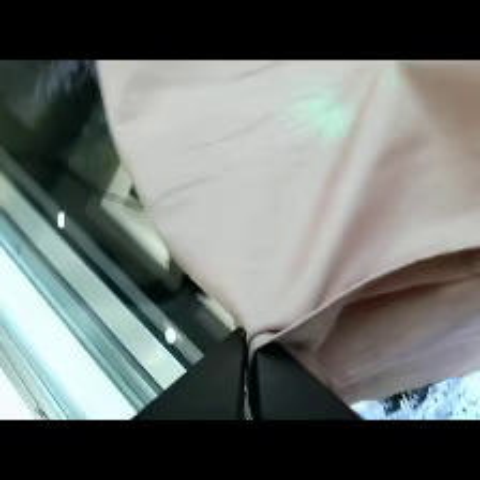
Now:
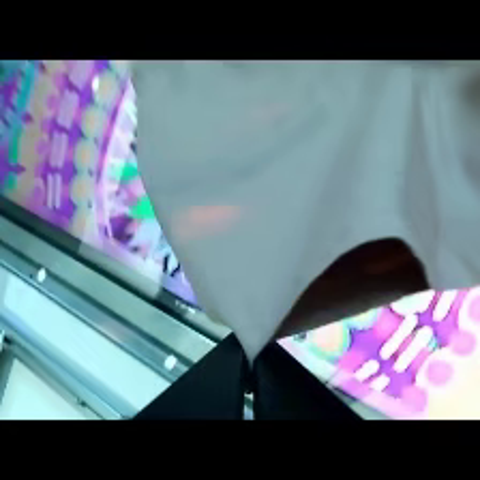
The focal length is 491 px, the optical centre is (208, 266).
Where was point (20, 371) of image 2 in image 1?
out of view
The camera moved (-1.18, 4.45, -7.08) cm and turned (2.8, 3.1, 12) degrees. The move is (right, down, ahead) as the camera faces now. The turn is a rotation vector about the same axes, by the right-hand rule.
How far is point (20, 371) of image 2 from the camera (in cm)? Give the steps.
In image 1: out of view, so can't triangulate
Depth ≈ 55.7 cm
